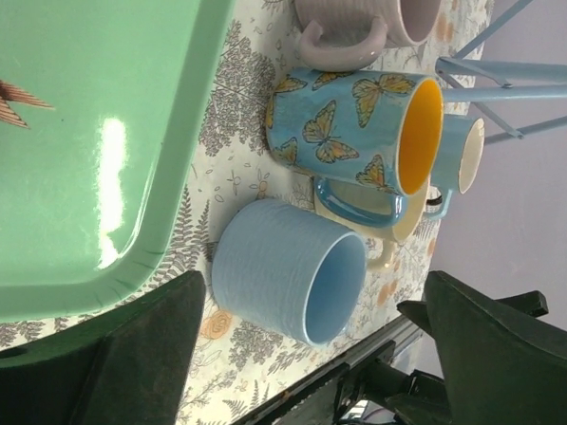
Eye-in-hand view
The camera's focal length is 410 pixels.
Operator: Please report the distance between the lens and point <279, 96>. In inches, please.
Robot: 12.1
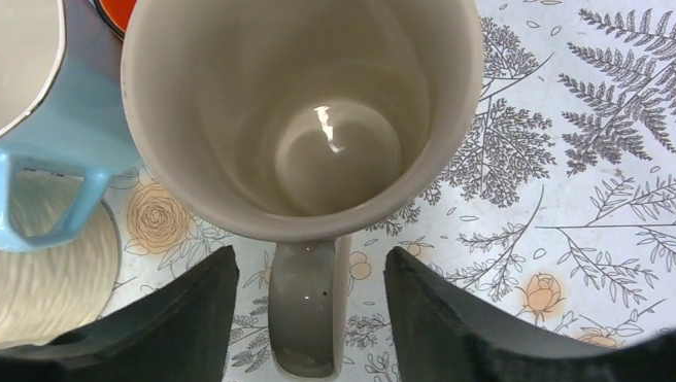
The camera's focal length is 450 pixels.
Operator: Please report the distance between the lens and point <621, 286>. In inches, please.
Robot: 8.9
